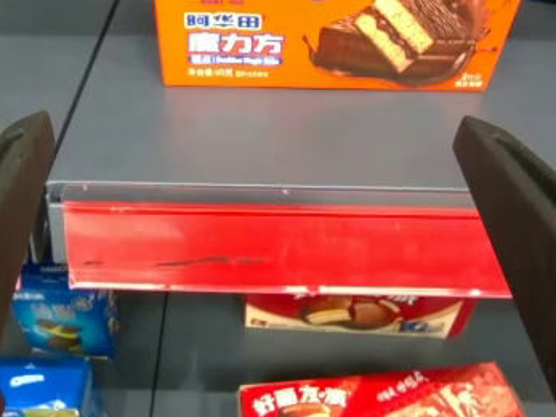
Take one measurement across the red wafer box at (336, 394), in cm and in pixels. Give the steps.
Real size ≈ 25.2 cm
Opposite edges: (239, 394), (515, 394)
Size in the image = 515 − 239 = 276 px
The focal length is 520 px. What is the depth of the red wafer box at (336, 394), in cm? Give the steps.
Depth = focal length × real size / size in the image = 520 × 25.2 / 276 = 47.5 cm
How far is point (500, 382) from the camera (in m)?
0.482
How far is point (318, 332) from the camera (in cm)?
64.5
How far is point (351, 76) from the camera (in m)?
0.284
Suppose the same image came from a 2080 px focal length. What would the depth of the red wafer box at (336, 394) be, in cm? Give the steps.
Depth = focal length × real size / size in the image = 2080 × 25.2 / 276 = 189.9 cm
